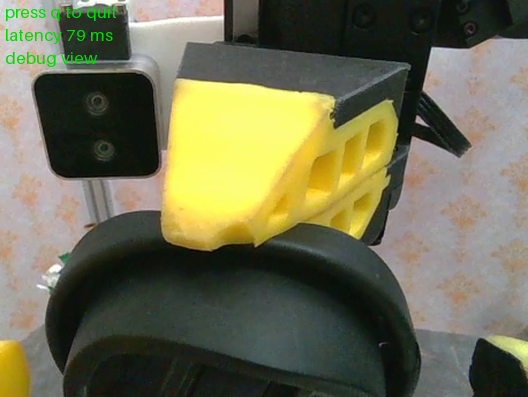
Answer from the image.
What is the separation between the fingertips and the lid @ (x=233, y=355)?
About 2.0 cm
